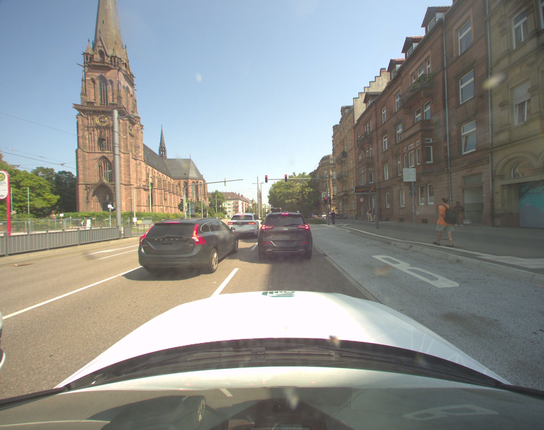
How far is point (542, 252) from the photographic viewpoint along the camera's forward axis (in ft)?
19.0

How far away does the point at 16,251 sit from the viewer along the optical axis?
27.5ft

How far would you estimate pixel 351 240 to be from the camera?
35.0 ft

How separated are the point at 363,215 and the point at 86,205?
69.2 m

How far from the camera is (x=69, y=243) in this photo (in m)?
10.6

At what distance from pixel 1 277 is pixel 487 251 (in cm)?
1427

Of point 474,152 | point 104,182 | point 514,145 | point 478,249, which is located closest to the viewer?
point 478,249

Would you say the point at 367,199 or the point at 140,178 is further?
the point at 140,178

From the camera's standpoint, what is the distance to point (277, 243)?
21.4 ft

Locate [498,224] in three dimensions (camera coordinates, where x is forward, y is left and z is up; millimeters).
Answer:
(12330, -13499, -631)

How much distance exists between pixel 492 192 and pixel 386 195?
43.2 ft

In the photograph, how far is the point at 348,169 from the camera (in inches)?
1537

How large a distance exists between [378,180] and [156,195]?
68.2 meters

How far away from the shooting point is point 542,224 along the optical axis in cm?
1102

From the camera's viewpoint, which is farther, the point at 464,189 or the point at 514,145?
the point at 464,189

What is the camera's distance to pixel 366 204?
1219 inches

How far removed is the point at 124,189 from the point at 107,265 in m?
63.9

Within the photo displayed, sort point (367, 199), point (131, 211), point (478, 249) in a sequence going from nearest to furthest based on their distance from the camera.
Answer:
1. point (478, 249)
2. point (367, 199)
3. point (131, 211)

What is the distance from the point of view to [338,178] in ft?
137

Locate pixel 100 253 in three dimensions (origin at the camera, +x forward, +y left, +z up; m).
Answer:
(9.94, 8.57, -1.89)

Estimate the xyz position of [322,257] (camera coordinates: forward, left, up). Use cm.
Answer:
(669, -152, -140)

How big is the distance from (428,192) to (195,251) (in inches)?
813

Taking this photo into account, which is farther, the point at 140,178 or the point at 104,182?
the point at 140,178
